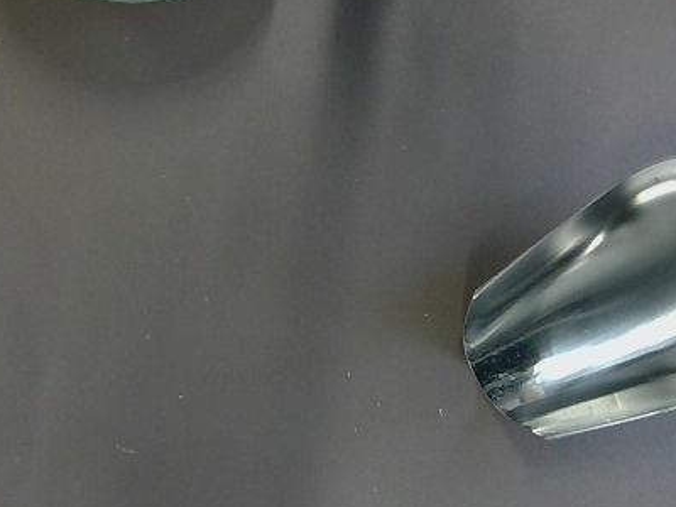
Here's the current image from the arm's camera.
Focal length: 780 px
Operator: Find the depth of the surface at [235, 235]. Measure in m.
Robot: It's 0.355 metres away.
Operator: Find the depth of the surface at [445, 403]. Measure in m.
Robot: It's 0.343 metres away.
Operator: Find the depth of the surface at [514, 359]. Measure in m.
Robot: It's 0.336 metres away.
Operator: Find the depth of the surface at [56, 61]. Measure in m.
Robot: It's 0.368 metres away.
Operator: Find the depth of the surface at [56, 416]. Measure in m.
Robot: It's 0.348 metres away.
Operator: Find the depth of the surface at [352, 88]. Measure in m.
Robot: It's 0.362 metres away.
